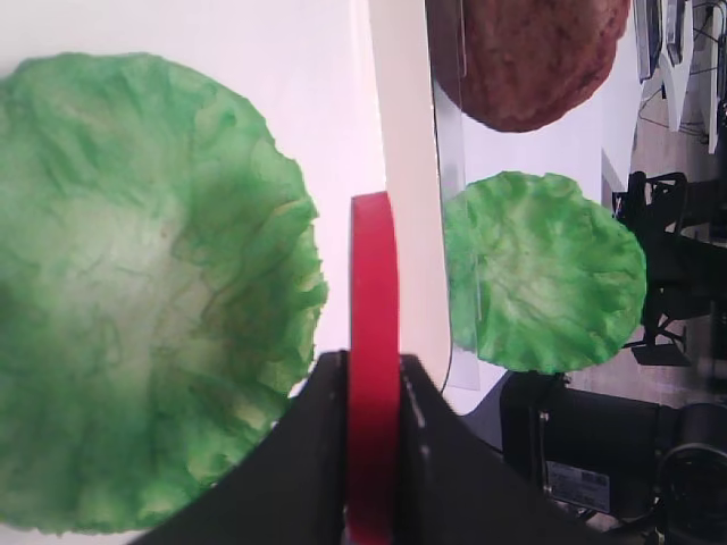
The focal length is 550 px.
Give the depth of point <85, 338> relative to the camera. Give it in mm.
131
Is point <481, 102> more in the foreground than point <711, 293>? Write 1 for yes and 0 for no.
1
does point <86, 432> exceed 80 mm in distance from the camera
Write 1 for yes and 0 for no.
1
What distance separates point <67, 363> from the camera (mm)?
128
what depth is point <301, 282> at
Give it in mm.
188
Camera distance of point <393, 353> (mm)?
95
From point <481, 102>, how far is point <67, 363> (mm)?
206
